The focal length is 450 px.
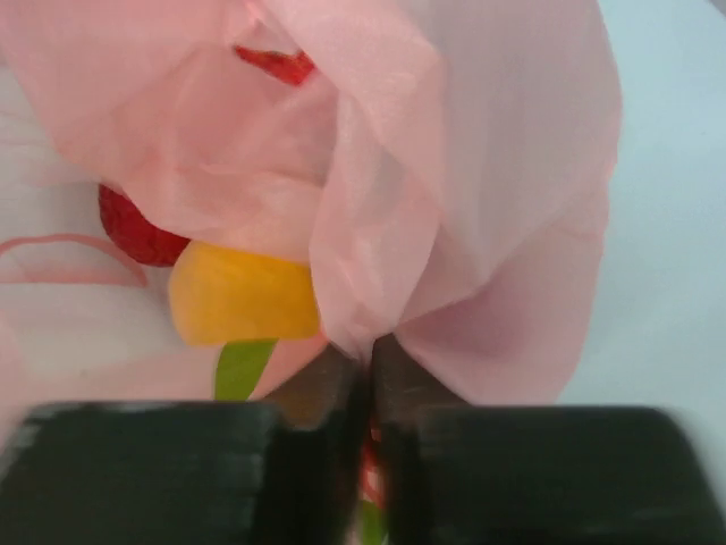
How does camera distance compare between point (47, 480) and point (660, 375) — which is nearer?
point (47, 480)

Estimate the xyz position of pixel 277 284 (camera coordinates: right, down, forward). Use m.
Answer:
(-0.034, 0.004, 0.168)

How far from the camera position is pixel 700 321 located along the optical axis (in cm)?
23.1

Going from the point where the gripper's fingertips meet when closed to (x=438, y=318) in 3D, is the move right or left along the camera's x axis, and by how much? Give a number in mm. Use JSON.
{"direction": "right", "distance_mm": 36}

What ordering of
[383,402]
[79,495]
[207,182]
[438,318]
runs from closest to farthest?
[79,495] → [383,402] → [207,182] → [438,318]

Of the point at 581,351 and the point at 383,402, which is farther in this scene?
the point at 581,351

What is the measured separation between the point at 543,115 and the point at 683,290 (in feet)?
0.389

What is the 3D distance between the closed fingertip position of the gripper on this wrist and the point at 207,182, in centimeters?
8.1

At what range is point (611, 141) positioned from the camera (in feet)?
0.820

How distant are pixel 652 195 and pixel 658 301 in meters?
0.060

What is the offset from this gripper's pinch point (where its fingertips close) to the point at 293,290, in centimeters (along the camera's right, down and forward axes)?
(-2.7, -1.0, 1.8)

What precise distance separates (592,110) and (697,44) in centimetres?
9.4

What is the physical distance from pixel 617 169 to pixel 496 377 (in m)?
0.140

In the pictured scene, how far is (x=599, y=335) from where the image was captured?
23.3 centimetres

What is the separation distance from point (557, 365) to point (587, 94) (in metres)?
0.149

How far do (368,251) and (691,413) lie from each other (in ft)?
0.671

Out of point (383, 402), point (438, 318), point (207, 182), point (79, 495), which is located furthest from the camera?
point (438, 318)

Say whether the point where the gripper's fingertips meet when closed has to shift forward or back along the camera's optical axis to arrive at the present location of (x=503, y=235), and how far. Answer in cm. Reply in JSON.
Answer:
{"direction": "forward", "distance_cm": 7.3}

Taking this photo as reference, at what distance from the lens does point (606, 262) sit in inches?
9.52

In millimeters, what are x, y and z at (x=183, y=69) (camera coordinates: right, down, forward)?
(-71, -77, 171)

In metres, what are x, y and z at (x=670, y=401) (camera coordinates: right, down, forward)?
(0.152, 0.065, 0.223)

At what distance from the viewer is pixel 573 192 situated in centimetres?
24.2

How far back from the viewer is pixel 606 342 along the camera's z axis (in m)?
0.232

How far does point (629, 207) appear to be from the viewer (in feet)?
0.819

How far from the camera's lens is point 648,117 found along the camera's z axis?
0.263 metres

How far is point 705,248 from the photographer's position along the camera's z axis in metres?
0.241
